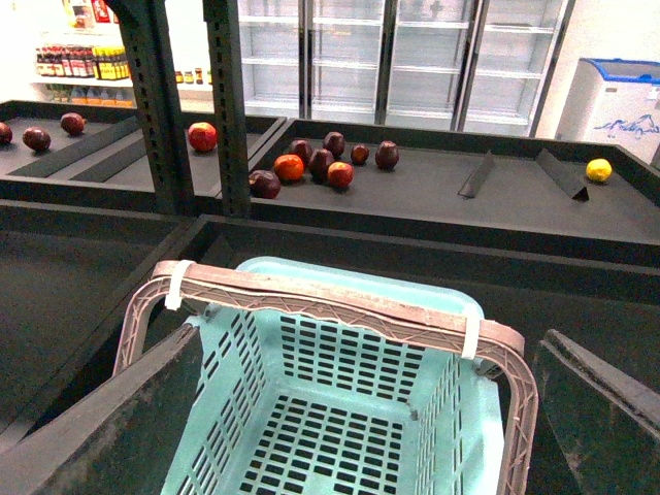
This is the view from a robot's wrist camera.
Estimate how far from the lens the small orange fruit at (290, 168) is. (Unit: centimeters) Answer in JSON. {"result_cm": 122.8}
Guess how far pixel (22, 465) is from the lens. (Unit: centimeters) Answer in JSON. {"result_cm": 5.8}
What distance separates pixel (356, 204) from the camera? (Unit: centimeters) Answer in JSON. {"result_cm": 111.6}
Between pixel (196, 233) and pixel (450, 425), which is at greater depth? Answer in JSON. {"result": "pixel (196, 233)"}
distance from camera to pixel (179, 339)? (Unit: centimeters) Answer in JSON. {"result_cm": 9.2}
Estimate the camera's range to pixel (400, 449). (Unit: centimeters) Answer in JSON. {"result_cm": 50.3}
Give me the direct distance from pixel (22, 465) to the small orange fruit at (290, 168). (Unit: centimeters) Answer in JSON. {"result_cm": 120.5}
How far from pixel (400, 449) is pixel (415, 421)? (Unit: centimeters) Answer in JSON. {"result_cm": 4.3}
